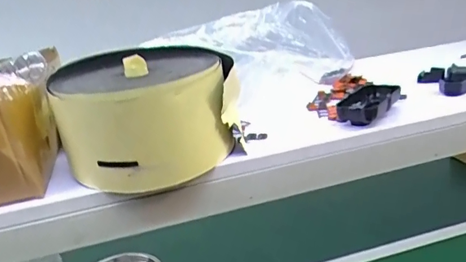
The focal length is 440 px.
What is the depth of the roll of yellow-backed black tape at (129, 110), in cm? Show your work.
Opposite edges: (57, 126), (229, 127)
Physical size: about 19.1 cm
Apparent size = sqrt((229 - 57)^2 + (127 - 126)^2) = 172 px
Distance from the camera = focal length * physical size / apparent size = 440 * 19.1 / 172 = 48.9 cm
